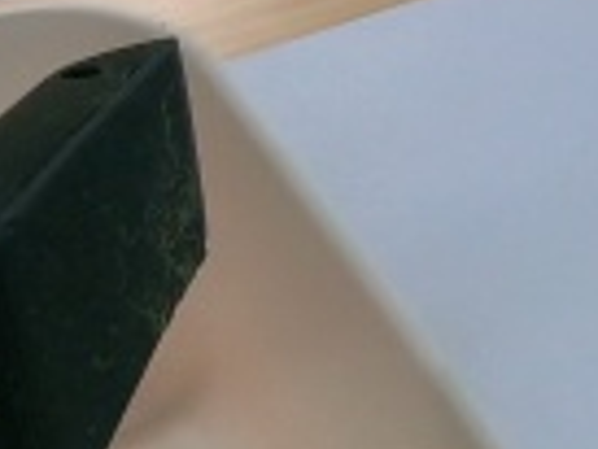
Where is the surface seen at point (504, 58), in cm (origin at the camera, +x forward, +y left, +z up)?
(40.1, -8.8, 7.2)

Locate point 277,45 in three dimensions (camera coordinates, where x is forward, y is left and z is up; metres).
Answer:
(0.443, 0.008, 0.082)

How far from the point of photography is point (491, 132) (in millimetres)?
373

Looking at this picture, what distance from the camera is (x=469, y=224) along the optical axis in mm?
346

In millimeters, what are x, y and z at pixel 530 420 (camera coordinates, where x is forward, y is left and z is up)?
(299, -74, -63)

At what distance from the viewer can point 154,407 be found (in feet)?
0.995

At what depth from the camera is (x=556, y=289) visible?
0.328 meters

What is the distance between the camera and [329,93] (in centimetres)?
38.9

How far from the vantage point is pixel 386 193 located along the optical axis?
35.6 centimetres

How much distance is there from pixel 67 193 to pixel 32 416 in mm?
17

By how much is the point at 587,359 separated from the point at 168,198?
0.243 m

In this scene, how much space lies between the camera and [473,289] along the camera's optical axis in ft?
1.080

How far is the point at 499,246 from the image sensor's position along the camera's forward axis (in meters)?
0.340

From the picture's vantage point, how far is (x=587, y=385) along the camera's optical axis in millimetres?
305

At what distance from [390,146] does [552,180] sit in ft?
0.211
